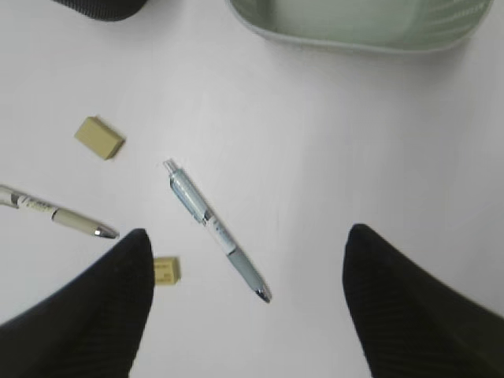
Q: how far are the fingertips from the blue pen in metres? Approximately 0.203 m
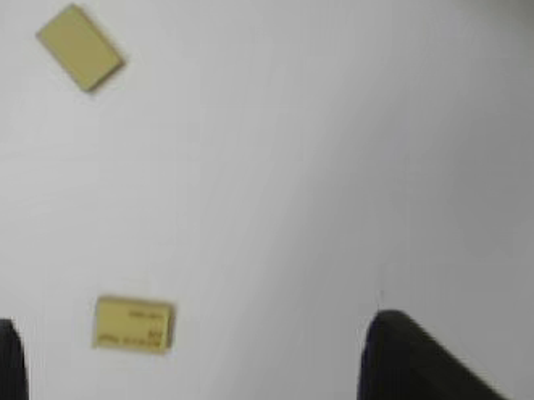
Q: how far are the fingertips from the eraser in metres? Approximately 0.219 m
